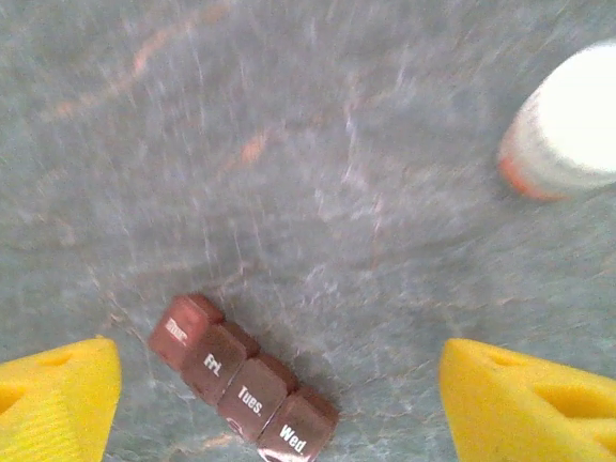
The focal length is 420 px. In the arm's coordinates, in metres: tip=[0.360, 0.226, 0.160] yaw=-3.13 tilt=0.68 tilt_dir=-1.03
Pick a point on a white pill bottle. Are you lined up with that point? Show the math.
White pill bottle: at (557, 147)
Going straight down, the gripper lands at: (378, 296)
Gap right in the picture ~ 0.071 m
Gap up in the picture ~ 0.057 m
Picture right, in the arm's axes = (cos(yaw), sin(yaw)) = (cos(-3.13), sin(-3.13)) = (-1.000, -0.012)
Picture up, in the arm's axes = (-sin(yaw), cos(yaw)) = (0.012, -1.000)
Move = gap right * picture right + gap up * picture up = 0.071 * (-1.000, -0.012) + 0.057 * (0.012, -1.000) = (-0.070, -0.058) m
New position = tip + move = (0.360, 0.226) + (-0.070, -0.058) = (0.290, 0.168) m
Distance to move = sqrt((-0.070)**2 + (-0.058)**2) = 0.091 m
Lined up (within 0.02 m)? 0.091 >= 0.02, so no
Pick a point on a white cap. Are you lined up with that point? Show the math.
White cap: at (576, 98)
Going straight down, the gripper lands at: (378, 296)
Gap right in the picture ~ 0.077 m
Gap up in the picture ~ 0.072 m
Picture right, in the arm's axes = (cos(yaw), sin(yaw)) = (cos(-3.13), sin(-3.13)) = (-1.000, -0.012)
Picture up, in the arm's axes = (-sin(yaw), cos(yaw)) = (0.012, -1.000)
Move = gap right * picture right + gap up * picture up = 0.077 * (-1.000, -0.012) + 0.072 * (0.012, -1.000) = (-0.076, -0.073) m
New position = tip + move = (0.360, 0.226) + (-0.076, -0.073) = (0.284, 0.153) m
Distance to move = sqrt((-0.076)**2 + (-0.073)**2) = 0.105 m
Lined up (within 0.02 m)? 0.105 >= 0.02, so no
